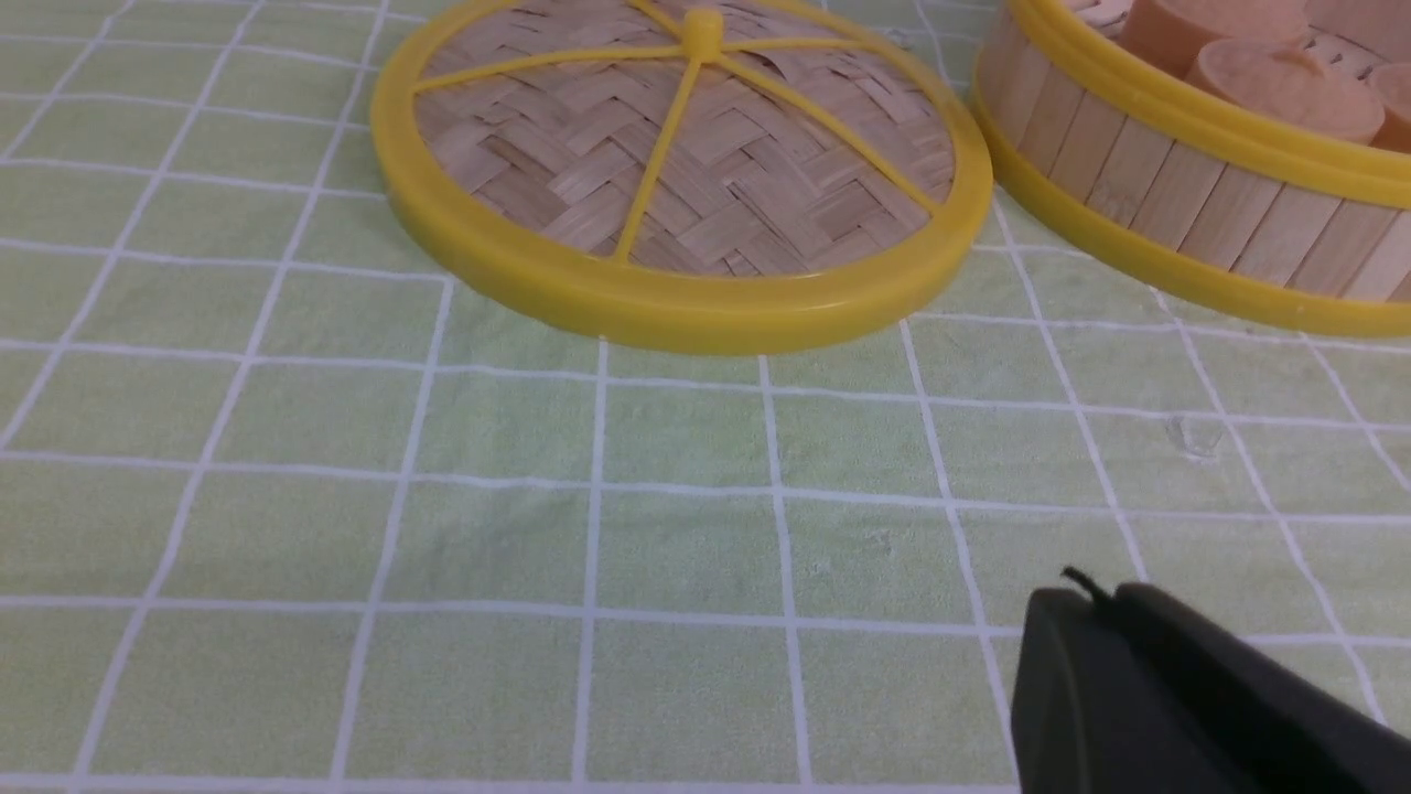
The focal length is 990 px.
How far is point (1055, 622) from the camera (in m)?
0.106
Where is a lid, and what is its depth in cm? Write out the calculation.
Location: (718, 145)
Edges: (388, 175), (989, 175)
Span in pixels = 989 - 388 = 601 px
Real span ~ 20.8 cm
Distance = focal length * real span / span in pixels = 990 * 20.8 / 601 = 34.3 cm
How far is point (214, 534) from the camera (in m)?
0.231
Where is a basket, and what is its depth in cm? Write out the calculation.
Location: (1241, 211)
Edges: (1145, 282), (1241, 108)
Span in pixels = sqrt((1241 - 1145)**2 + (282 - 108)**2) = 199 px
Real span ~ 6.5 cm
Distance = focal length * real span / span in pixels = 990 * 6.5 / 199 = 32.3 cm
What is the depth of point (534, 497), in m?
0.250
